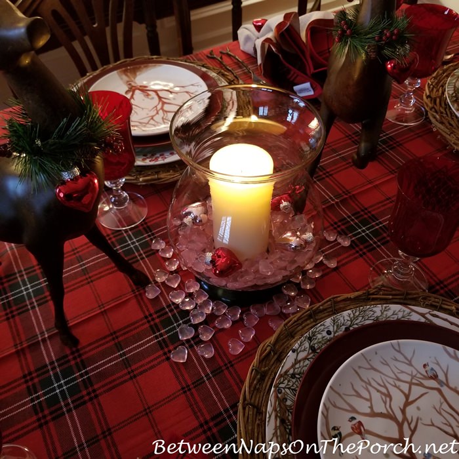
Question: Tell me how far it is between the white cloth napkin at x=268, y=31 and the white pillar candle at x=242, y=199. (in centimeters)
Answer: ~49.7 centimeters

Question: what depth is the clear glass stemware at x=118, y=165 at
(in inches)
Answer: ~35.5 inches

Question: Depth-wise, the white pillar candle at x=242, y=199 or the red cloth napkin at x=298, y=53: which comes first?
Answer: The white pillar candle

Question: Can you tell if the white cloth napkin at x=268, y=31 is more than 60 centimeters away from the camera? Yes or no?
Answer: Yes

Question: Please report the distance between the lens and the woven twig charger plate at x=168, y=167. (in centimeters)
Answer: ~102.1 centimeters

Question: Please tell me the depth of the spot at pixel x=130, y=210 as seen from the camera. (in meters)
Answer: ~1.003 meters

